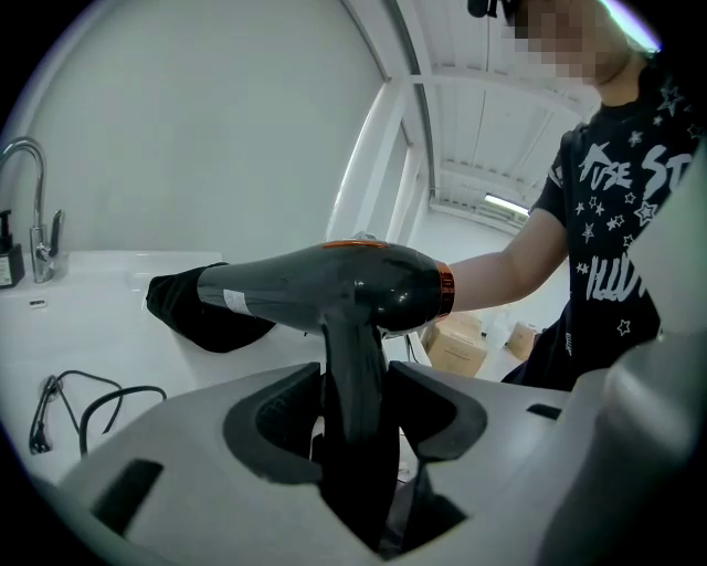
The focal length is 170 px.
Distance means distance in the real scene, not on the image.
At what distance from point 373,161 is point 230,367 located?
4.482 feet

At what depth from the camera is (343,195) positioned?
115.8 cm

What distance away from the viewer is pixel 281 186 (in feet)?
2.341

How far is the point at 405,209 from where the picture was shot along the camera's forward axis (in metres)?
2.030

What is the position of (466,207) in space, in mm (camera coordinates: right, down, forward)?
(2746, -1803, 3384)

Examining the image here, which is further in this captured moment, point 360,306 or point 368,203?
point 368,203

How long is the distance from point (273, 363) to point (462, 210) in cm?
445.8

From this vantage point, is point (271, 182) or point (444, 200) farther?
point (444, 200)

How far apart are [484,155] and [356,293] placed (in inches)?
129.77

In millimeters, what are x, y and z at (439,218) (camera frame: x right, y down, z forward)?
(2054, -1517, 3590)

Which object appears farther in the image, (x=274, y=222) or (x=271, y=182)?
(x=274, y=222)

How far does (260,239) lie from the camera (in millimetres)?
730

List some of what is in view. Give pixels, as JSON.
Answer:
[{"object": "bag", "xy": [189, 314]}]

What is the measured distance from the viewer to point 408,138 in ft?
5.805

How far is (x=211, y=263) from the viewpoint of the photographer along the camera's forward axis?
416mm

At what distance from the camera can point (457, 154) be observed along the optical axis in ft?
6.799

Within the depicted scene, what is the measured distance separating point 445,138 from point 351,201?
220.8 centimetres

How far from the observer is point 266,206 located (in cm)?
69.4
